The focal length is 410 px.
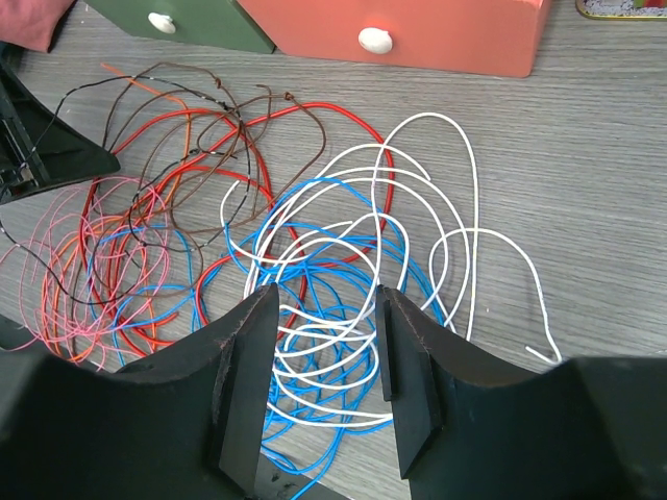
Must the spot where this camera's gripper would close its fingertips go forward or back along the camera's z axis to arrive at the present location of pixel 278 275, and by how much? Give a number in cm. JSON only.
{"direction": "forward", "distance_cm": 11.2}

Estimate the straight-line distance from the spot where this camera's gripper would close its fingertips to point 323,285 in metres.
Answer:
0.12

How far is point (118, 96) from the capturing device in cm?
38.9

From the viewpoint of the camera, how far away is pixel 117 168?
1.169ft

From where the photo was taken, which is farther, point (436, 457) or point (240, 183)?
point (240, 183)

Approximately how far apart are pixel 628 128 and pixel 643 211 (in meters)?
0.05

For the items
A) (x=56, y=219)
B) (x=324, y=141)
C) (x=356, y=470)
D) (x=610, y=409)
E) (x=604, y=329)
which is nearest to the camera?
(x=610, y=409)

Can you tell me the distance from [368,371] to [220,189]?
18.1 centimetres

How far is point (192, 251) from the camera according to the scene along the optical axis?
32.2cm

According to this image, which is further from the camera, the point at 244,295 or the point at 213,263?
the point at 213,263

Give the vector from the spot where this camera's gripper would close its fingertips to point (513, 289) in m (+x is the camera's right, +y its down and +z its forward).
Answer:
(0.104, 0.004, 0.082)

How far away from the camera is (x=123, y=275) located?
13.48 inches

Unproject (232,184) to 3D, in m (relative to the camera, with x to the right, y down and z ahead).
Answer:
(-0.079, -0.050, 0.316)

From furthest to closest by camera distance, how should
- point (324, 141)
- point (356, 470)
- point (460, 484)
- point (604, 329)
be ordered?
point (324, 141) → point (356, 470) → point (604, 329) → point (460, 484)

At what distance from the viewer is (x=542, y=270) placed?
0.23m

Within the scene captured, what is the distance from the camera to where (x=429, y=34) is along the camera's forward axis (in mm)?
236

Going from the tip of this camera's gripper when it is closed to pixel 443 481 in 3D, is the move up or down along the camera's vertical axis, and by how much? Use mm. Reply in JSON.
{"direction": "down", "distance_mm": 24}

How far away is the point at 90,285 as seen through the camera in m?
0.35

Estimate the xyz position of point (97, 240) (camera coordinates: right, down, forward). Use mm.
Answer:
(-213, -8, 363)

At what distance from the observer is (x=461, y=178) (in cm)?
25.2

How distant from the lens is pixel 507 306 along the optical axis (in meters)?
0.23

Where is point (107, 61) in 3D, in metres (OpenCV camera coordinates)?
(-0.227, -0.188, 0.404)

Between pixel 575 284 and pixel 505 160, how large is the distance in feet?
0.27

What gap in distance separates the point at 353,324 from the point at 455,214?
0.10 metres

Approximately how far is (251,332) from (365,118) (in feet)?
0.71

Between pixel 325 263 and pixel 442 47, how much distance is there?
15.1 cm

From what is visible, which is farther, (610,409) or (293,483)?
(293,483)
